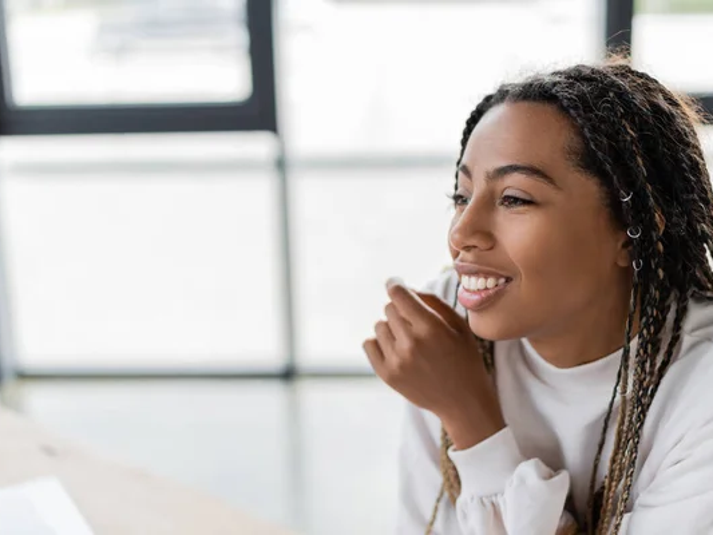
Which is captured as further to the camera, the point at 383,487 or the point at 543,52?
the point at 543,52

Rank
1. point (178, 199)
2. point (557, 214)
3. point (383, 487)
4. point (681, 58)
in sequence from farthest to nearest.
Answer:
point (178, 199), point (681, 58), point (383, 487), point (557, 214)

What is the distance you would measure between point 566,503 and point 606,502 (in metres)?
0.09

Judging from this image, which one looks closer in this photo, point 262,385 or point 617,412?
point 617,412

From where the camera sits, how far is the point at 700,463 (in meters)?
0.91

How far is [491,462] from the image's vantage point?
1035 mm

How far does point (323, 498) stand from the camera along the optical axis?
7.40 feet

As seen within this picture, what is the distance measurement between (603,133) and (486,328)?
0.26 meters

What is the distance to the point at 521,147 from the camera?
98 cm

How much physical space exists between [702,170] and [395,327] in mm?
406

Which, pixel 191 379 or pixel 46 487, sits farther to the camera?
pixel 191 379

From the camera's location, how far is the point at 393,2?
289 cm

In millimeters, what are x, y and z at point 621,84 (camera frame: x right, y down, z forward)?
(307, -212, 1014)

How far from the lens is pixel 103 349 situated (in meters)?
3.26

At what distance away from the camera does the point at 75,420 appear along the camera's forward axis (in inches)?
108

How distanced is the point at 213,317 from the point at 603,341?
2.42m

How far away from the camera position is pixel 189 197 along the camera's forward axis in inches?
128

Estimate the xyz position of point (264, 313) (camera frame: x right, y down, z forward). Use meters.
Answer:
(-0.35, 0.18, 3.34)

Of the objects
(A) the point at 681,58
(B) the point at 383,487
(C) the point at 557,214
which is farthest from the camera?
(A) the point at 681,58

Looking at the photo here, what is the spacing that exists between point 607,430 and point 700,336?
158 mm

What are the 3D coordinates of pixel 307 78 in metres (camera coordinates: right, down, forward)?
(-0.17, -0.65, 3.02)

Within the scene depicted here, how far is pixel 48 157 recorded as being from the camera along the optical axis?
126 inches

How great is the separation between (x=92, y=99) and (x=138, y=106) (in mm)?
179
